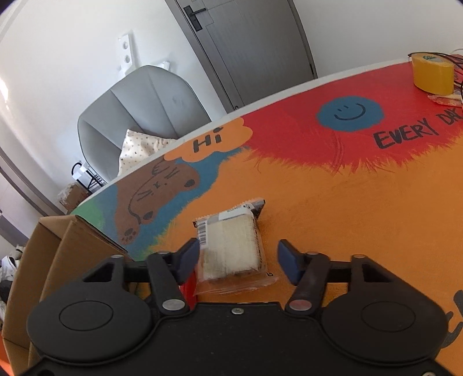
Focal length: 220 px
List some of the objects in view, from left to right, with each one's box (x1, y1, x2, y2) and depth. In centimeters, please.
1. brown cardboard box: [59, 183, 90, 213]; 195.6 cm
2. gray chair: [78, 66, 210, 182]; 71.9 cm
3. white patterned pillow: [117, 130, 176, 176]; 69.2 cm
4. gray door: [176, 0, 315, 108]; 142.7 cm
5. clear plastic packet: [193, 198, 277, 294]; 13.8 cm

